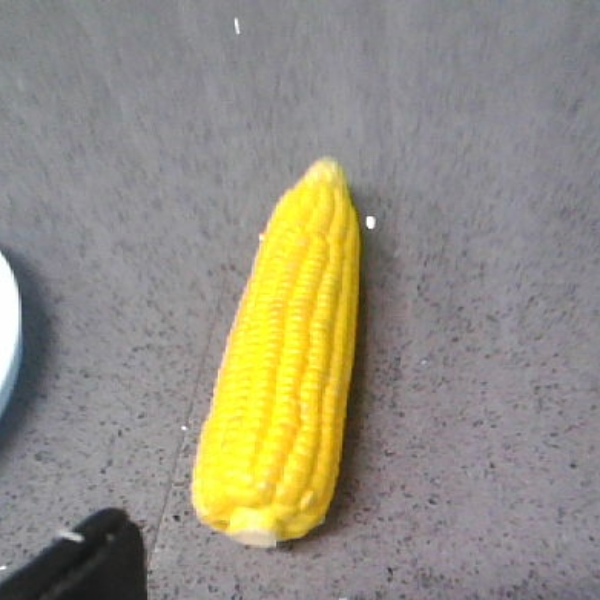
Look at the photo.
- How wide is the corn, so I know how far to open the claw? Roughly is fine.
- 2 in or so.
